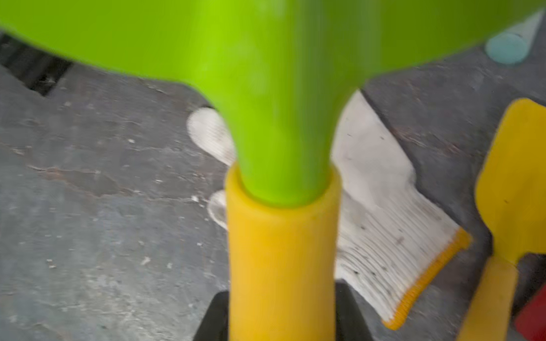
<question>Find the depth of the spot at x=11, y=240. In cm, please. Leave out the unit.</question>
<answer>27.4</answer>
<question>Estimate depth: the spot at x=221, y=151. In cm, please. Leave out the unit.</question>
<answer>26.0</answer>
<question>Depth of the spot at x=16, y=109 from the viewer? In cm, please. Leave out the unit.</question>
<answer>29.4</answer>
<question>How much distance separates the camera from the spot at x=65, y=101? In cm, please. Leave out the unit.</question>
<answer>28.9</answer>
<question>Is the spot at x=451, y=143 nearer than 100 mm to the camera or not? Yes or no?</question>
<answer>no</answer>
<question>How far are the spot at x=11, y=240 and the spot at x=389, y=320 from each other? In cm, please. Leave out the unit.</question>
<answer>28.9</answer>
